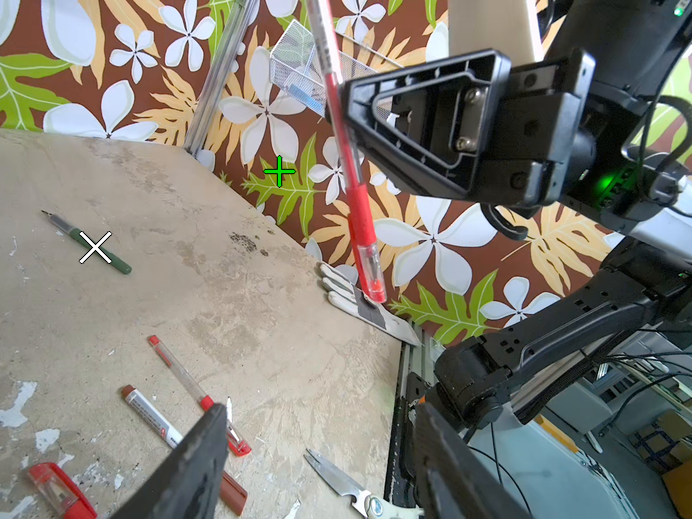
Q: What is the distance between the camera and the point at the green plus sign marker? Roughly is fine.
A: 75 centimeters
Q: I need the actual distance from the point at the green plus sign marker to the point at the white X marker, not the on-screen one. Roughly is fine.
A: 49 centimeters
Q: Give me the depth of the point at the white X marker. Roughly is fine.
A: 33 centimeters
